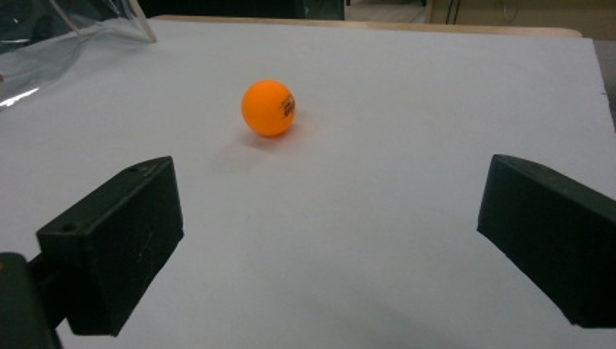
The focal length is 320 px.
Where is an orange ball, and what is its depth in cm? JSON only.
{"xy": [268, 101], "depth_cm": 22.0}
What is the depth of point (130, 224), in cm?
6.8
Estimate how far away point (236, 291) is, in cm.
14.5
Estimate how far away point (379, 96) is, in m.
0.27
